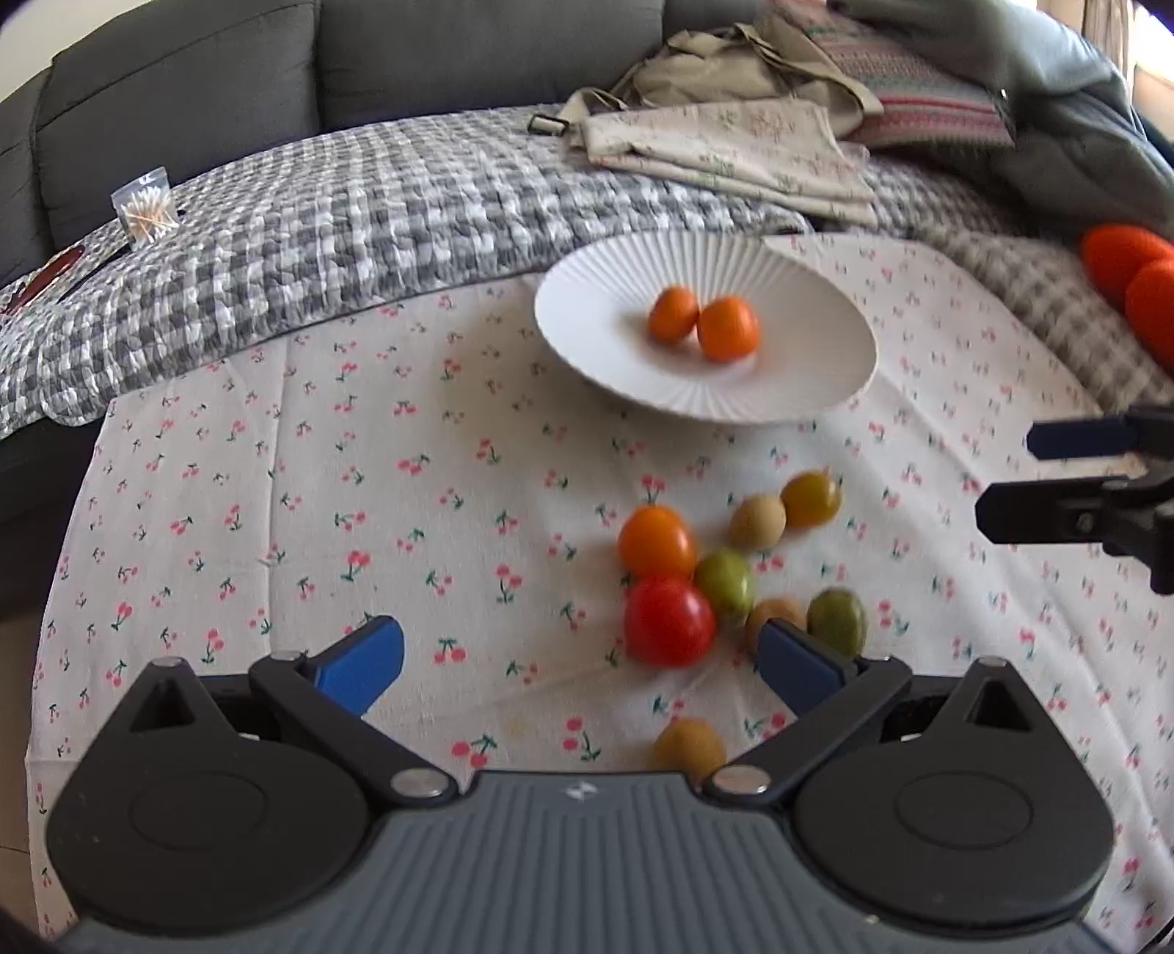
Q1. How wide is the red tomato @ (670, 624), so I know how far to open the claw?
A1. 3.6 centimetres

Q2. the white ridged plate @ (813, 359) vs the red tomato @ (670, 624), which is further away
A2. the white ridged plate

Q3. Order the orange tomato @ (727, 326) and the grey checked quilt @ (303, 233) by distance to the camera: which is closest?
A3. the orange tomato

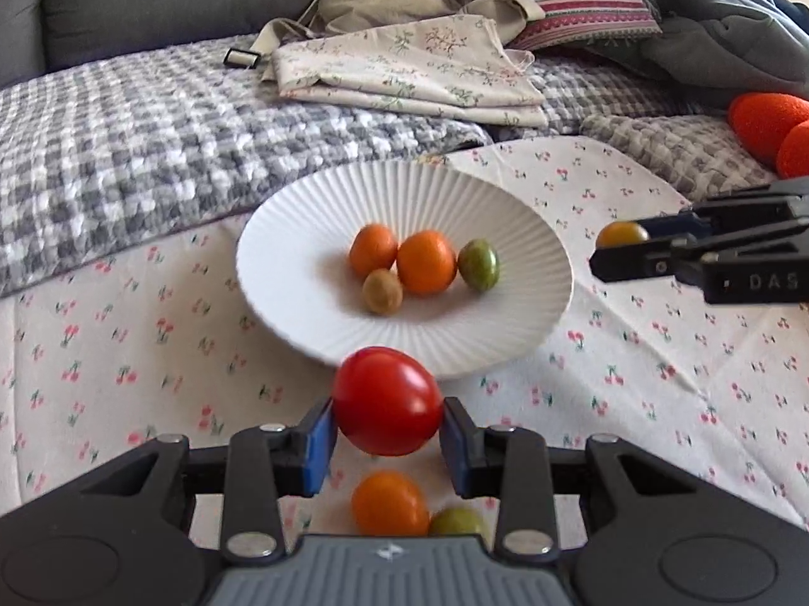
Q4. the red tomato @ (386, 400) vs the white ribbed plate @ (295, 278), which is further away
A4. the white ribbed plate

Q5. Order the cloth @ (445, 68) and the green fruit @ (477, 261) by distance to the camera: which is closest?
A5. the green fruit

